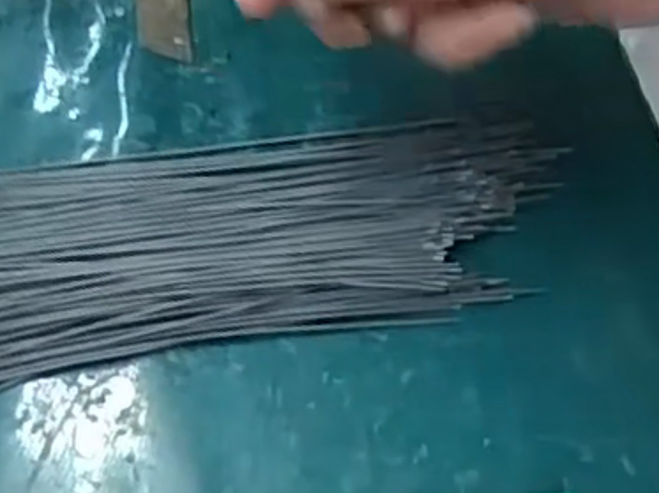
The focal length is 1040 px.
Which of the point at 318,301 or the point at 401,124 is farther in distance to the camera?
the point at 401,124

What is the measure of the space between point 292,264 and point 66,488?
0.291 feet

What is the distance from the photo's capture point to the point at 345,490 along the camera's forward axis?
271mm

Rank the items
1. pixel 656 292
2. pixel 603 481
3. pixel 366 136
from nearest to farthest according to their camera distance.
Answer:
1. pixel 603 481
2. pixel 656 292
3. pixel 366 136

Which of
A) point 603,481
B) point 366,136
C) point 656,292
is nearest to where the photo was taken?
point 603,481

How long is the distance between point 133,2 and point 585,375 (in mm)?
207

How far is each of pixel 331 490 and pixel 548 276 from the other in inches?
3.50

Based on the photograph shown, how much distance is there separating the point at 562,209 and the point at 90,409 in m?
0.150

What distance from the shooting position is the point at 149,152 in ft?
1.103

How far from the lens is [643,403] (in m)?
0.282

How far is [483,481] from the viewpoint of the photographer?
26.9 centimetres

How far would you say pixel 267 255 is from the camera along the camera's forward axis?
30.9 cm

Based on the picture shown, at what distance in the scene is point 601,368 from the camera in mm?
288

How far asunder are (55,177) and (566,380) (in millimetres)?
170

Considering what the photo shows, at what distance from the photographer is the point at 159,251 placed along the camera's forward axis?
0.313 metres

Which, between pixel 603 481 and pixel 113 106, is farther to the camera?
pixel 113 106

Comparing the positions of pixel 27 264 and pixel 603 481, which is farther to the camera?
pixel 27 264

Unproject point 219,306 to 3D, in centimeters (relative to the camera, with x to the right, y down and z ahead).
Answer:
(-3.2, 1.7, 30.1)

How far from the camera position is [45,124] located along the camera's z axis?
345mm

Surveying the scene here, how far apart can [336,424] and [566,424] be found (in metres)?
0.062

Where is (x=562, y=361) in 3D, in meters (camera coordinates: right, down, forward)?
(0.065, 0.032, 0.290)

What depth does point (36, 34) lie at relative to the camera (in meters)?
0.368

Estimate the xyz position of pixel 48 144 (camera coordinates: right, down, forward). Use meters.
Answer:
(-0.091, -0.033, 0.340)
